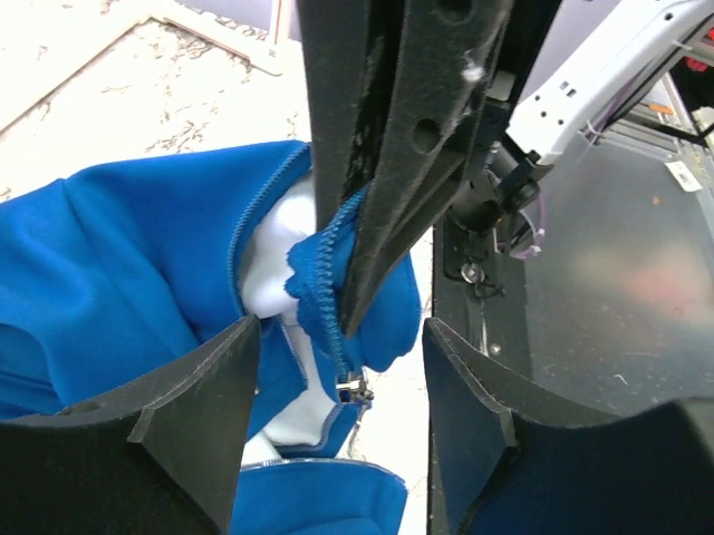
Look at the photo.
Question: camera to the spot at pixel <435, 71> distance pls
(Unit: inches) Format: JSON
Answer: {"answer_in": 4.0}

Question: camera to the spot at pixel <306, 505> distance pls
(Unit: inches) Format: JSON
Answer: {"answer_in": 13.4}

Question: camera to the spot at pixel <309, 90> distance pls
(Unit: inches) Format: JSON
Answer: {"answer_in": 4.7}

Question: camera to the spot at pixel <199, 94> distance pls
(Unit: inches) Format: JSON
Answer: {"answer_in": 22.2}

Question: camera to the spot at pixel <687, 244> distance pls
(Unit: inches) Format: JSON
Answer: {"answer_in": 27.7}

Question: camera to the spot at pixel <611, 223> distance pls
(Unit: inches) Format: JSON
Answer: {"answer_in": 26.5}

